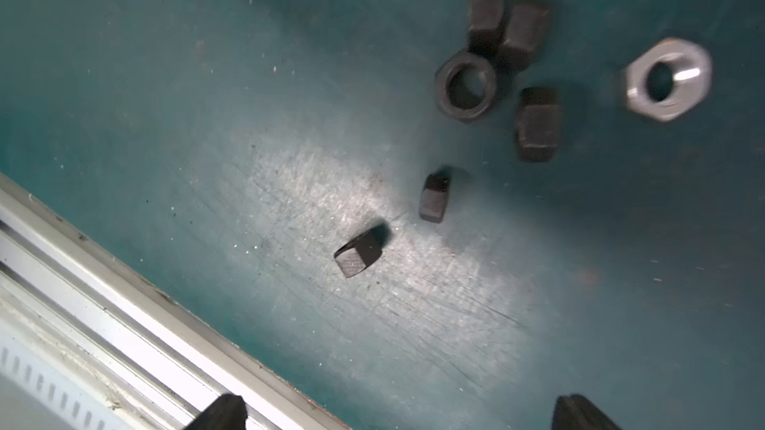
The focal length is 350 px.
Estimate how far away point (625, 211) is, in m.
0.15
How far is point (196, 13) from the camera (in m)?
0.17
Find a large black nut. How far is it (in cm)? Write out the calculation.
Pixel: (467, 73)
Endpoints: (435, 75), (495, 97)
Apparent span = sqrt((495 - 435)^2 + (97 - 75)^2) = 64 px
Physical span: about 2.5 cm
Distance = focal length * physical span / apparent span = 350 * 2.5 / 64 = 13.7 cm
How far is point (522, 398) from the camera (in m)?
0.17
